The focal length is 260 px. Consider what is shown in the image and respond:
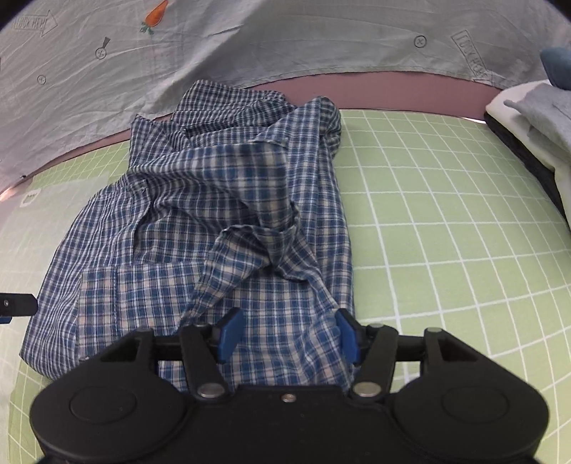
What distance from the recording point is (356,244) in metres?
0.23

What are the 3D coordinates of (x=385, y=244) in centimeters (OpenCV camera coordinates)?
(8.5, -0.3, 22.9)

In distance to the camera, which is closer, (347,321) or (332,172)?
(347,321)

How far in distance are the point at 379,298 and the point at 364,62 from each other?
386mm

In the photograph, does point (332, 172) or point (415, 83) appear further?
point (415, 83)

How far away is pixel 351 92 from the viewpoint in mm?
390

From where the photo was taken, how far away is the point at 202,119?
0.36 m

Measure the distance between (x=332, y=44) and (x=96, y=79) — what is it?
17.63 inches

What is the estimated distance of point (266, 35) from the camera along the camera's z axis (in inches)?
12.64

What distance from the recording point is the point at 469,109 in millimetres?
376

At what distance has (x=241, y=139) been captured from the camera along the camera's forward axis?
12.34 inches

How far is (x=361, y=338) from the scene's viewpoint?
0.311ft

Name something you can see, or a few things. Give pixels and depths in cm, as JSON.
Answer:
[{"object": "grey printed sheet", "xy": [250, 39], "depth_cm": 32.2}, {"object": "green grid mat", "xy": [446, 232], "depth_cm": 23.1}]

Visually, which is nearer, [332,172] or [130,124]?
[332,172]

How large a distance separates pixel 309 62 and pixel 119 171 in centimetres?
35.7

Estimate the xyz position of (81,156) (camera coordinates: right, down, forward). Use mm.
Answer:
(-464, -203, 434)

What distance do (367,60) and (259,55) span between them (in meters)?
0.18

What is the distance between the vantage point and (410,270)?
0.691 feet
